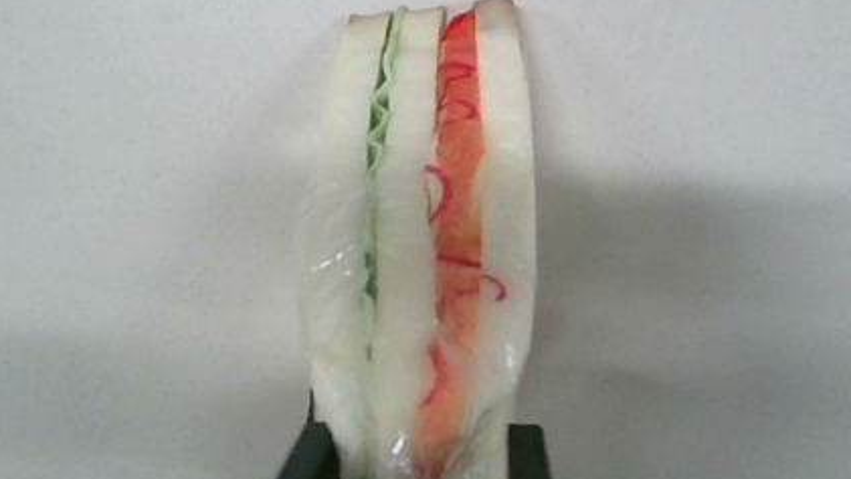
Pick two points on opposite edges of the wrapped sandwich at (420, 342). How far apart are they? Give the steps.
True size ≈ 4.5 cm
Edge pixels: (304, 342), (528, 342)
Size in the image = 528 − 304 = 224 px
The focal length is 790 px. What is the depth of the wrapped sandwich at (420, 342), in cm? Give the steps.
Depth = focal length × true size / size in the image = 790 × 4.5 / 224 = 15.9 cm
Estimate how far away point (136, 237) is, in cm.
22.9
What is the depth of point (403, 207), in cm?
15.8
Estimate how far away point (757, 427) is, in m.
0.241
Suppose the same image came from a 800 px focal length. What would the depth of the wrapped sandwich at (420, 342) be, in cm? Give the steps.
Depth = focal length × true size / size in the image = 800 × 4.5 / 224 = 16.1 cm
